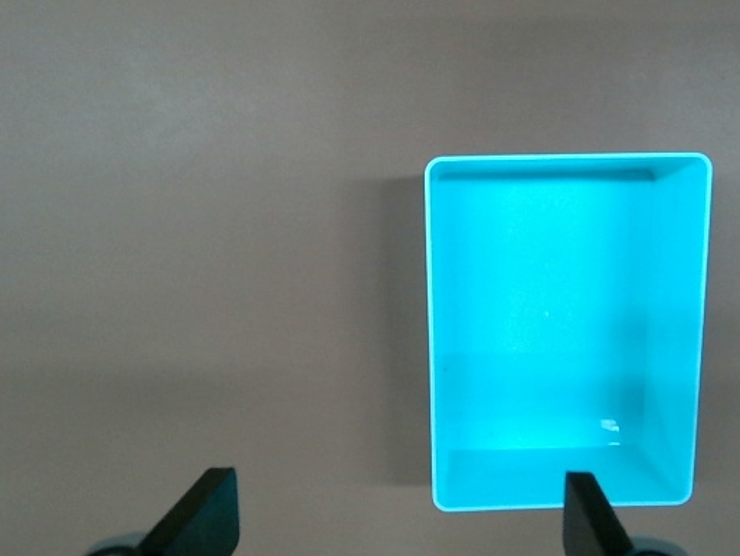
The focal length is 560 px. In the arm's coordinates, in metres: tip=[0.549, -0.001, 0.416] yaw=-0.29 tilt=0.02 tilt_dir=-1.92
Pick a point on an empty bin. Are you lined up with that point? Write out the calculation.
Empty bin: at (556, 306)
Spot straight below the gripper: (426, 299)
Offset right in the picture ~ 0.129 m
Offset up in the picture ~ -0.022 m
Picture right, in the arm's axes = (cos(yaw), sin(yaw)) = (cos(-0.29), sin(-0.29)) = (0.958, -0.286)
Picture up, in the arm's axes = (-sin(yaw), cos(yaw)) = (0.286, 0.958)
Move = offset right * picture right + offset up * picture up = 0.129 * (0.958, -0.286) + (-0.022) * (0.286, 0.958) = (0.117, -0.058) m
Target = tip + move = (0.549, -0.001) + (0.117, -0.058) = (0.666, -0.059) m
Length of the move = sqrt(0.117**2 + (-0.058)**2) = 0.131 m
Lined up (within 0.02 m)? 0.131 >= 0.02, so no
